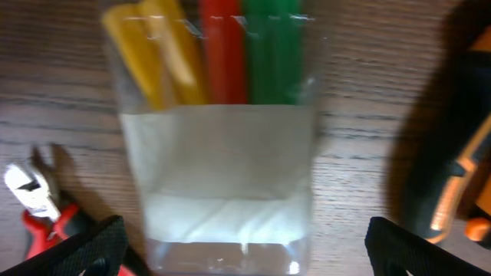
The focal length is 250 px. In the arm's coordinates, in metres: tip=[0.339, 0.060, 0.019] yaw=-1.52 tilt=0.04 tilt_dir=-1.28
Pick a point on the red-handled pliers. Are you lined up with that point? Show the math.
Red-handled pliers: pixel (55, 219)
Spot straight below the gripper: (242, 228)
Error right in the picture ≈ -0.088 m
Error up in the picture ≈ -0.014 m (measured in the arm's xy plane; from this camera angle, the point appears above the landing spot)
Picture right, in the arm's axes = (cos(yaw), sin(yaw)) = (cos(-1.52), sin(-1.52)) = (0.051, -0.999)
Picture up, in the arm's axes = (-sin(yaw), cos(yaw)) = (0.999, 0.051)
Move = error right · picture right + error up · picture up = -0.088 · (0.051, -0.999) + (-0.014) · (0.999, 0.051) = (-0.018, 0.087) m
Target = tip + move = (0.339, 0.060) + (-0.018, 0.087) = (0.321, 0.147) m
Length of the move = √((-0.018)² + 0.087²) = 0.089 m
Lined up (within 0.02 m)? 0.089 ≥ 0.02, so no
